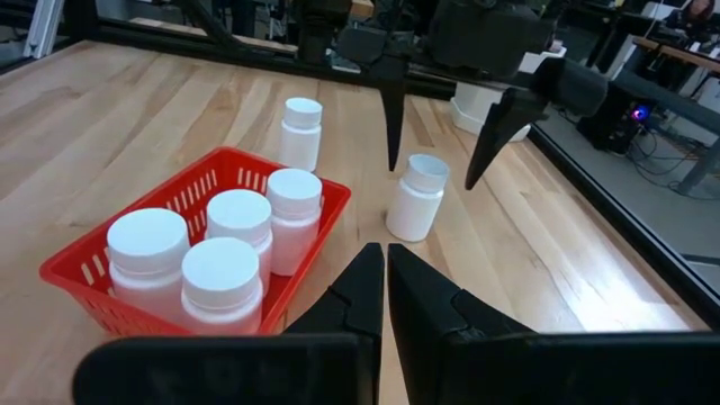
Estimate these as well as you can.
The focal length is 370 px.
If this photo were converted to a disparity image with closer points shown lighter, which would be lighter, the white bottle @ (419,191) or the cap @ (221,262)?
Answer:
The cap.
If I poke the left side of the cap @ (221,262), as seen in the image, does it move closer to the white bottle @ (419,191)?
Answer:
Yes.
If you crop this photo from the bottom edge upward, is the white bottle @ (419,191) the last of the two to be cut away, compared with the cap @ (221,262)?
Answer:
Yes.
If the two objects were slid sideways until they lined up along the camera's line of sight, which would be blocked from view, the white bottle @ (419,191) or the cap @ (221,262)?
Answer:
The white bottle.
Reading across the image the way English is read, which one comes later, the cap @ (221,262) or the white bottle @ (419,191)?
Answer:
The white bottle.
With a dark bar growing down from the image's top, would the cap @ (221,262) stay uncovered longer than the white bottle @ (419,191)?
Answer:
Yes.
